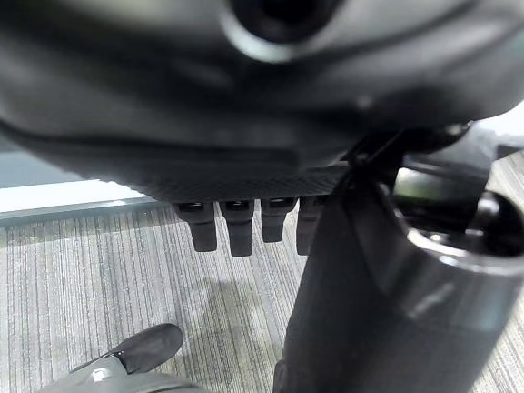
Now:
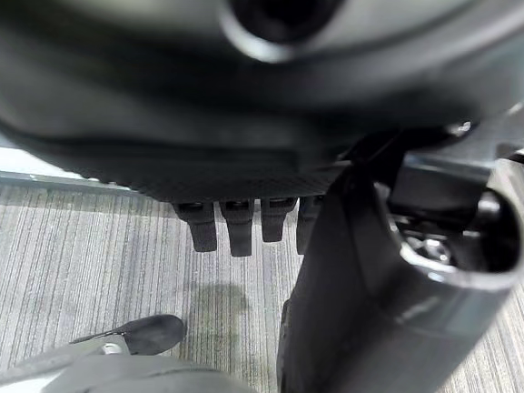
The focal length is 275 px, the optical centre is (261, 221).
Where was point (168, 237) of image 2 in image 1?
[144, 248]
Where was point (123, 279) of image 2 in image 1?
[107, 300]
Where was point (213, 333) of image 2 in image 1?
[214, 330]
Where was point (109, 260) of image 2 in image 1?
[88, 284]
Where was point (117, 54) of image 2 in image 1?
on the gripper
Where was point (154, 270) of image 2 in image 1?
[138, 283]
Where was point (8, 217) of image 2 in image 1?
out of view
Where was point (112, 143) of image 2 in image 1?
on the gripper
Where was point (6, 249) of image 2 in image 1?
out of view
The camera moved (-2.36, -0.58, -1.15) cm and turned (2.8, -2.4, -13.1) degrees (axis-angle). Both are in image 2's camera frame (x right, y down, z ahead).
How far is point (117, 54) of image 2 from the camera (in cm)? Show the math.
Same point in image 1: it moves with the camera, so can't triangulate
Depth by eye ≈ 4.5 cm
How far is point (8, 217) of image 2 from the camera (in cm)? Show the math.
Same point in image 1: out of view, so can't triangulate
Depth by eye ≈ 46.7 cm
